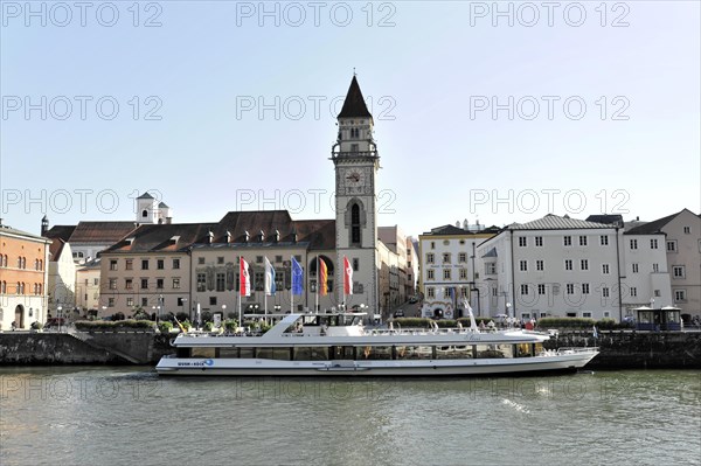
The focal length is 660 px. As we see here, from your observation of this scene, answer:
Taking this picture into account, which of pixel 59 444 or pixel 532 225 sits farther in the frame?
pixel 532 225

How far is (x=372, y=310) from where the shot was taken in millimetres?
73875

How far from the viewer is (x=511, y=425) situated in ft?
85.5

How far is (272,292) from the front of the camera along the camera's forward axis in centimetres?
4922

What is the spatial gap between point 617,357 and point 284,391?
83.6 feet

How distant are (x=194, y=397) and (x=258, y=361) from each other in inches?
311

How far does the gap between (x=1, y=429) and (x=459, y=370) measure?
25.0 metres

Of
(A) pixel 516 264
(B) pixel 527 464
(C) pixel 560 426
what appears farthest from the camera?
(A) pixel 516 264

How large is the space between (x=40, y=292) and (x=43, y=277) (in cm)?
184

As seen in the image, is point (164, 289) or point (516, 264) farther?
point (164, 289)

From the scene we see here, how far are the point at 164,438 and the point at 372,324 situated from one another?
48729mm

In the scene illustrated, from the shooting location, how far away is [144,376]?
4269 centimetres

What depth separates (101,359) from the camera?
169ft

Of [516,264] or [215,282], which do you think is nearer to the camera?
[516,264]

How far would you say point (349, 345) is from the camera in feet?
135

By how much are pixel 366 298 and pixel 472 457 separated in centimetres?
5311

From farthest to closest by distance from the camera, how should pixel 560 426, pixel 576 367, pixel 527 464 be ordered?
pixel 576 367 > pixel 560 426 > pixel 527 464

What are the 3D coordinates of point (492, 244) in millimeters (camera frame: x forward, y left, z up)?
(72500, -15636, -1287)

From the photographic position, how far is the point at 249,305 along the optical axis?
76.9m

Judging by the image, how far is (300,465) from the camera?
818 inches

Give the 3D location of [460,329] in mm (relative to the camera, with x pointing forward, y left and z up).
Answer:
(41406, -6946, -6100)

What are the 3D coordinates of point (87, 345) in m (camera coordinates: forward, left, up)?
(51.81, 20.74, -8.83)

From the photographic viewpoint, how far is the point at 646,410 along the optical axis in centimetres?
2898
